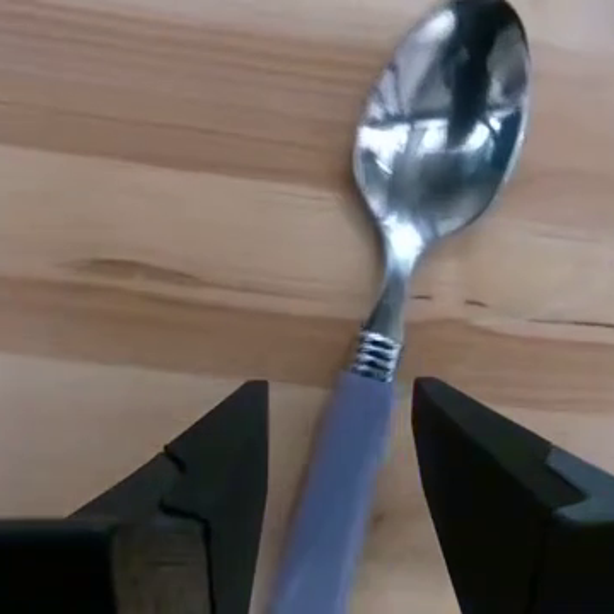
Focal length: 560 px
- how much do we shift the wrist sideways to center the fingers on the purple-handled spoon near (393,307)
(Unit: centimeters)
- right by 1.2 centimeters
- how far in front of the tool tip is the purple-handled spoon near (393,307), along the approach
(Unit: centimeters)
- roughly 2.1 centimeters
